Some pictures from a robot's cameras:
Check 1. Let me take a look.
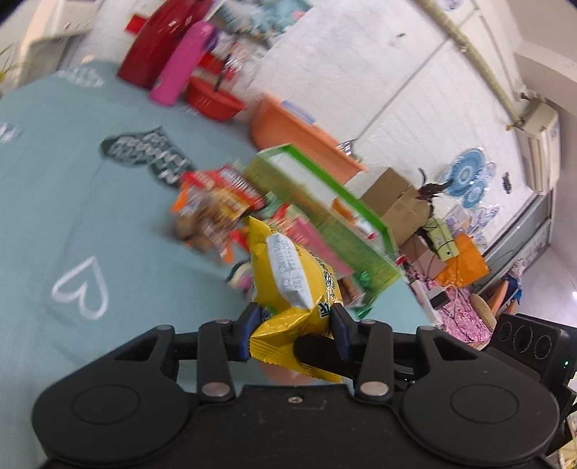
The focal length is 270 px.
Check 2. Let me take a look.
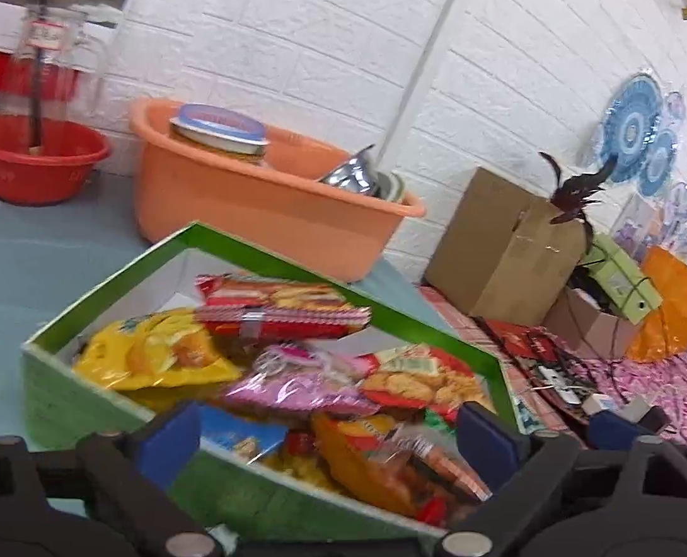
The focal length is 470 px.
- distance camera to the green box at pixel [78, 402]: 0.175 meters.
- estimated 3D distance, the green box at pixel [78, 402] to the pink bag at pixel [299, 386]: 0.109 meters.
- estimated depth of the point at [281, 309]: 0.241 meters.
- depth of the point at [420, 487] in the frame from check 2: 0.196 meters.
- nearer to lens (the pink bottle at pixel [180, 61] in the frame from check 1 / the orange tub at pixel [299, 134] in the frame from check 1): The pink bottle.
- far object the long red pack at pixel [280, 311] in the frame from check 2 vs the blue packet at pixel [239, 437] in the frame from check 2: The long red pack.
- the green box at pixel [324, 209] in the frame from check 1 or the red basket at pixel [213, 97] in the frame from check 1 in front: The green box.
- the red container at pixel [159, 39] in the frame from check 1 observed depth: 0.379 meters.
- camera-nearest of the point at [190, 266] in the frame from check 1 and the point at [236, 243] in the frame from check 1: The point at [190, 266] in the frame from check 1.
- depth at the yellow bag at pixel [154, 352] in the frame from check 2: 0.206 meters.
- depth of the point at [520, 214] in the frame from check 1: 1.648 meters.
